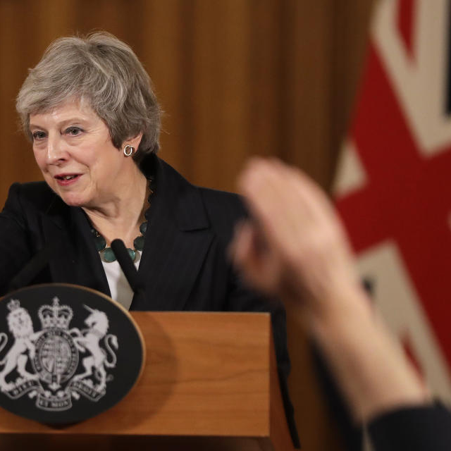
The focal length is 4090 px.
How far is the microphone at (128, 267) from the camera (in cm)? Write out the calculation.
Opposite edges: (116, 238), (140, 297)
True span across the line of sight ≈ 9.3 cm
Span in the image = √((140 - 116)² + (297 - 238)²) = 64 px
Depth = focal length · true span / span in the image = 4090 · 9.3 / 64 = 594.3 cm
